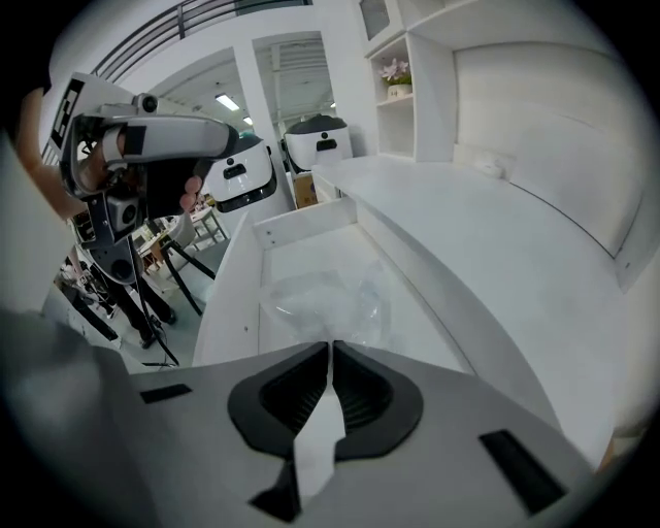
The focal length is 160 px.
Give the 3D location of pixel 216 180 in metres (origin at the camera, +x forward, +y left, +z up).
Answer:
(0.910, 0.833, 0.616)

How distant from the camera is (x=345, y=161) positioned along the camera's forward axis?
2.063ft

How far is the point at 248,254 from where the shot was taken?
30.7 cm

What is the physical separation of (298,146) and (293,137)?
0.09 meters

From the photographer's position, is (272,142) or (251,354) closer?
(251,354)

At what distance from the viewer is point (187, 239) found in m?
0.94

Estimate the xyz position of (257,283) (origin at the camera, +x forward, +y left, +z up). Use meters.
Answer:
(0.315, 0.155, -0.039)

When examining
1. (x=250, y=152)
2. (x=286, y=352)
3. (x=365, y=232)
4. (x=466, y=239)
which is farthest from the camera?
(x=250, y=152)

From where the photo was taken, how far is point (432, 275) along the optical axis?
20.4 centimetres

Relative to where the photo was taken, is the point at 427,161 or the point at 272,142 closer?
the point at 427,161

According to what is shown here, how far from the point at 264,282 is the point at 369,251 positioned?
0.25 meters

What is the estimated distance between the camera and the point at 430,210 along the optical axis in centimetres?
20.3

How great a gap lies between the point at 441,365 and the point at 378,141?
0.87m

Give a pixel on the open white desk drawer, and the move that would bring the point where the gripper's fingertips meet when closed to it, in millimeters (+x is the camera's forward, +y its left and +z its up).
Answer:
[223, 309], offset (65, 129, -4)

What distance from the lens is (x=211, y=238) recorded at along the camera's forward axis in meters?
2.25

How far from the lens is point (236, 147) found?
83.9 cm

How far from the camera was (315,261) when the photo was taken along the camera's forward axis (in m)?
0.35

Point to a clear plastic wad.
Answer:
(325, 299)

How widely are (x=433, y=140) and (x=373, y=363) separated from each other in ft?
2.42
